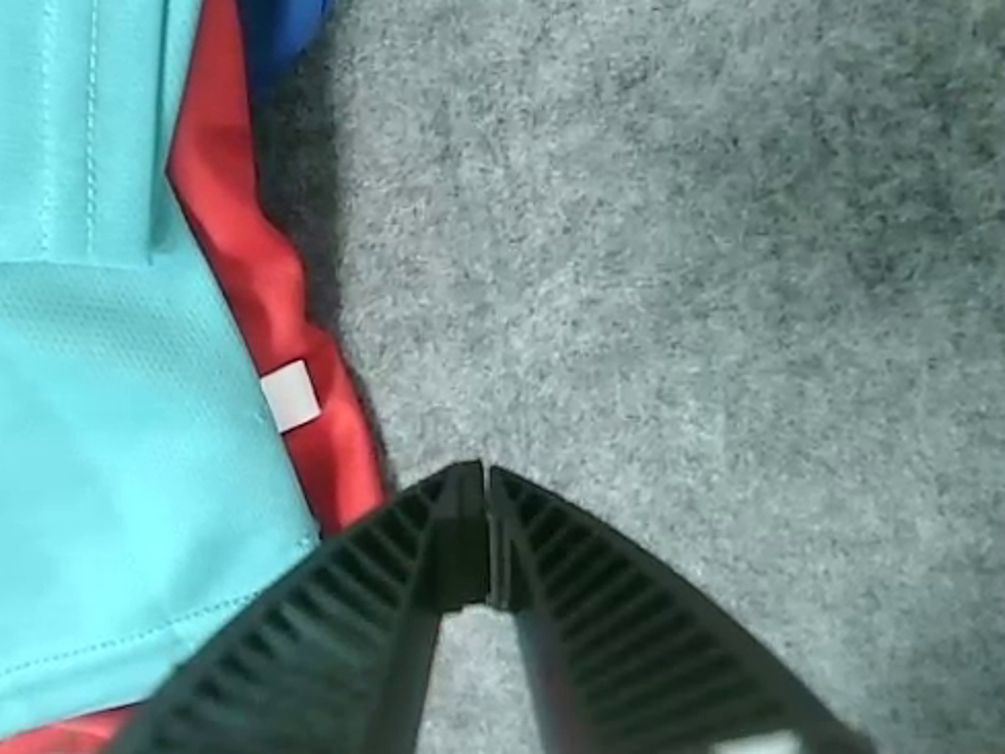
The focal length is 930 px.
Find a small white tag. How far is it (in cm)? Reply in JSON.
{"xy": [291, 394], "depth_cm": 20.3}
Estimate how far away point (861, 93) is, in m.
0.188
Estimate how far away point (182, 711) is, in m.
0.084
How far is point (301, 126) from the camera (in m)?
0.215
